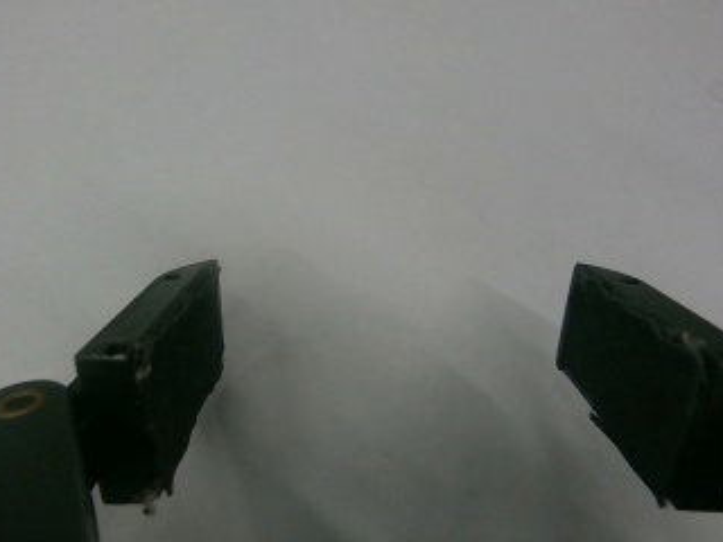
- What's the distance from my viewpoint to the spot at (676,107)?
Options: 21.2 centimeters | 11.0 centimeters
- 21.2 centimeters
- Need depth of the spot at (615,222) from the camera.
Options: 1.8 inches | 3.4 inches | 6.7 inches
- 6.7 inches
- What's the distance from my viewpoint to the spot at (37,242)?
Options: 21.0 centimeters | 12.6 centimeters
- 12.6 centimeters
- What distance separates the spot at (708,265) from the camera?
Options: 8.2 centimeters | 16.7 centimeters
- 16.7 centimeters
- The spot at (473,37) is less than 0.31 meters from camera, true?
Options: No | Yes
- Yes
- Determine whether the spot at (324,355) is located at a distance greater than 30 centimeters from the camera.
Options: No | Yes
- No
